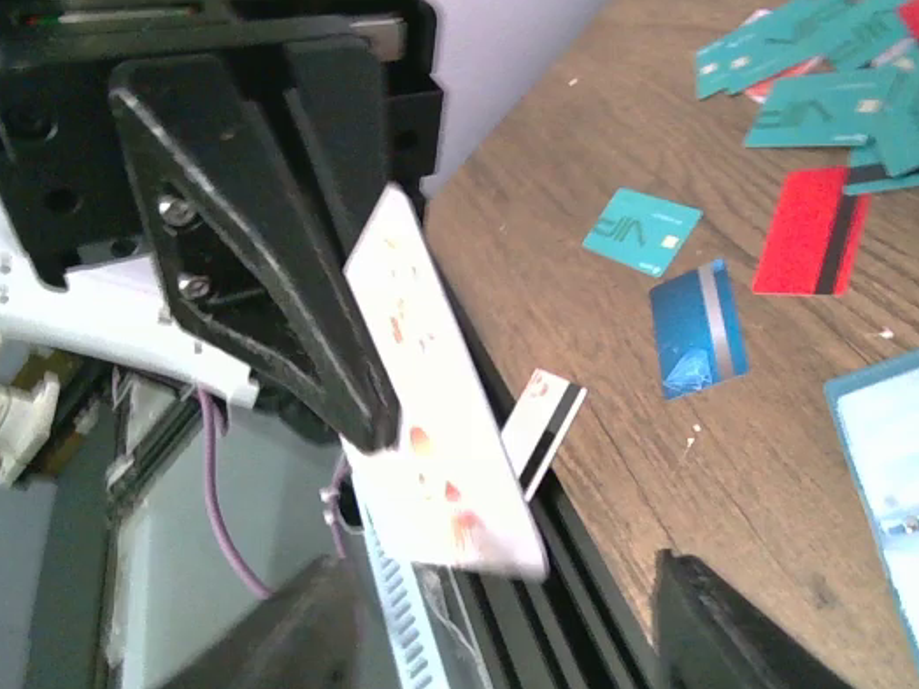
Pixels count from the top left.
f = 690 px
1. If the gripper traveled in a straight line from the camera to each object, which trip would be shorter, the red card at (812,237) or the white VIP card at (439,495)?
the white VIP card
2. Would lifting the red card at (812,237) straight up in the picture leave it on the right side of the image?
yes
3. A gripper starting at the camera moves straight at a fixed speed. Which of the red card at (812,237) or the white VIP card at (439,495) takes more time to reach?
the red card
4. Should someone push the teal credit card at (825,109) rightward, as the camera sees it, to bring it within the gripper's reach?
no
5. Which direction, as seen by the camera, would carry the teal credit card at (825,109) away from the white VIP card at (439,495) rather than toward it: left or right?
right
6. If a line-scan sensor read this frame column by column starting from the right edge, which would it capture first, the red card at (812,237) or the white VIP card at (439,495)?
the red card
